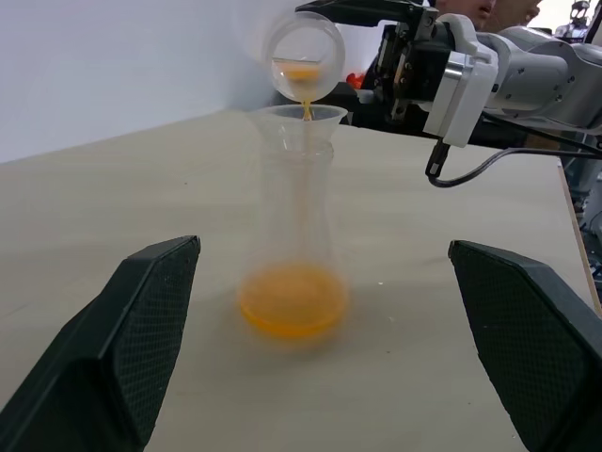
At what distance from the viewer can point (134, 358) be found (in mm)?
63

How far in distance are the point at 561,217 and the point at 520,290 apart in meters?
0.48

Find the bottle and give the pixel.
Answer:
(293,216)

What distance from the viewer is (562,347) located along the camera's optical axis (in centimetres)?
6.2

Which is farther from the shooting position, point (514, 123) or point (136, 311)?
point (514, 123)

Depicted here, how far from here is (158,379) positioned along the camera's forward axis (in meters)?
0.07

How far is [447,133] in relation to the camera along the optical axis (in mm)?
228

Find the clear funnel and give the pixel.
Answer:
(298, 117)

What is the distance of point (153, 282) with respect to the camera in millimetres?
71

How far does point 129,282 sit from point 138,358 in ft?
0.04

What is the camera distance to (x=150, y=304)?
0.07 m

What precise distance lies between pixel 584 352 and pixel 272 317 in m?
0.22

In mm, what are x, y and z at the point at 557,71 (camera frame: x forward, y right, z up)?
(261, 183, 112)

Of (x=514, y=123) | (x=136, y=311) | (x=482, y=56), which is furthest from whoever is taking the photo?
(x=514, y=123)

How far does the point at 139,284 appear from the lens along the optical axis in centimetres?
6.7

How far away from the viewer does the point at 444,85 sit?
0.21 m

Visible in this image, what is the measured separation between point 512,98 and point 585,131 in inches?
2.77

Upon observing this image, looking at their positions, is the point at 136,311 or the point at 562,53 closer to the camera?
the point at 136,311

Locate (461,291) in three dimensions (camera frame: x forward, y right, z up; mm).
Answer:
(97, 42, -17)
